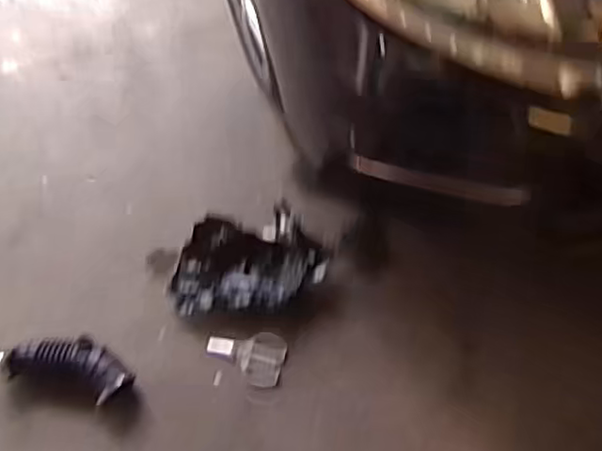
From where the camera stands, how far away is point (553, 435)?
5.046 ft

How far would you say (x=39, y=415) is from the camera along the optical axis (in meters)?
1.603

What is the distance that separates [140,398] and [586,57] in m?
1.220

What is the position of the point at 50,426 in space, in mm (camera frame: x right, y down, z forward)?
(-610, 488, 1610)

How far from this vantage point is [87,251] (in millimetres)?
1621

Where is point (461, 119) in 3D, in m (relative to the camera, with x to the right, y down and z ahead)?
(0.388, -0.256, 1.599)

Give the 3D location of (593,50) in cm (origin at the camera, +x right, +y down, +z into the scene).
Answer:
(45.4, -27.3, 103.0)

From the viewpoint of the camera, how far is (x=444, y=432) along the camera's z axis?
5.159 feet

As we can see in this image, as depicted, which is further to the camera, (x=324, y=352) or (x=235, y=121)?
(x=235, y=121)

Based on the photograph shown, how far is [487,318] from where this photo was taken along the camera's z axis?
1.596 metres

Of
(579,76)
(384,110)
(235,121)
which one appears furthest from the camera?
(235,121)

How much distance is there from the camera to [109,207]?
5.862 ft

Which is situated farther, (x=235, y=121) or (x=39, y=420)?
(x=235, y=121)

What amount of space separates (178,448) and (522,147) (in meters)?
1.088

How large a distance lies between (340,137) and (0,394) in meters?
1.008

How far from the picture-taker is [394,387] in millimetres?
1604

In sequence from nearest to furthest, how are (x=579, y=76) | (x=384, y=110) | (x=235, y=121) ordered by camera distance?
1. (x=579, y=76)
2. (x=384, y=110)
3. (x=235, y=121)

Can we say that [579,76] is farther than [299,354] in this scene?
No

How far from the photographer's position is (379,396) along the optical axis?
1601mm

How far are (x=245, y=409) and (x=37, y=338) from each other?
1.702 ft

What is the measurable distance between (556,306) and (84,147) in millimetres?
1309

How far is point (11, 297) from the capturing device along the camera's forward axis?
154.3cm

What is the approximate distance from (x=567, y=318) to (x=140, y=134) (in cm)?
121.8
